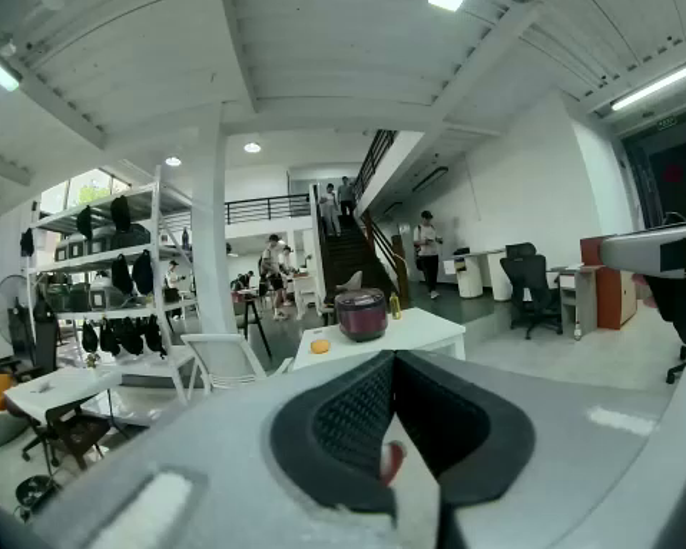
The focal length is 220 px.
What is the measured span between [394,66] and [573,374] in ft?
10.033

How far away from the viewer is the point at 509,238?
2563 mm

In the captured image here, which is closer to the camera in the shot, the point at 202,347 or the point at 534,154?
the point at 202,347

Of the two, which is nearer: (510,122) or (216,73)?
(216,73)

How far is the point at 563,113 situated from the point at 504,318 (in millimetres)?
2621

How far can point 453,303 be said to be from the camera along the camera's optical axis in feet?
10.106

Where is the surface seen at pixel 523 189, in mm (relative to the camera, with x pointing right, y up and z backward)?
(2390, 1096, -2110)

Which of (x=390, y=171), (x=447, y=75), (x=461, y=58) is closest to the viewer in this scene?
(x=461, y=58)

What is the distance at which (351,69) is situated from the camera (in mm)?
1431

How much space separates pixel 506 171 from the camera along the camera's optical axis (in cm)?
230.7

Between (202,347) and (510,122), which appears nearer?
(202,347)

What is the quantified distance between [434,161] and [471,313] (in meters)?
2.801

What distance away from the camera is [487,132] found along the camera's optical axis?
2077mm

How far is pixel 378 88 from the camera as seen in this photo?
5.487 ft

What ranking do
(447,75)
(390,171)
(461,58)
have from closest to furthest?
1. (461,58)
2. (447,75)
3. (390,171)

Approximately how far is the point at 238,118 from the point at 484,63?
2324mm

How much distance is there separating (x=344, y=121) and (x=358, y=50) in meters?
0.717

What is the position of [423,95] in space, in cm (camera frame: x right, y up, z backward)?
(79.2, 193.1, -173.8)

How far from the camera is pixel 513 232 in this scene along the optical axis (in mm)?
2460

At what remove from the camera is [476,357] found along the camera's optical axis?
1904mm

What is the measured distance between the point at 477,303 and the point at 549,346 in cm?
128.6

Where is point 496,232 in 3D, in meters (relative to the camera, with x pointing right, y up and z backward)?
(2.381, 0.609, -2.791)

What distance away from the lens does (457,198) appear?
3.542 metres
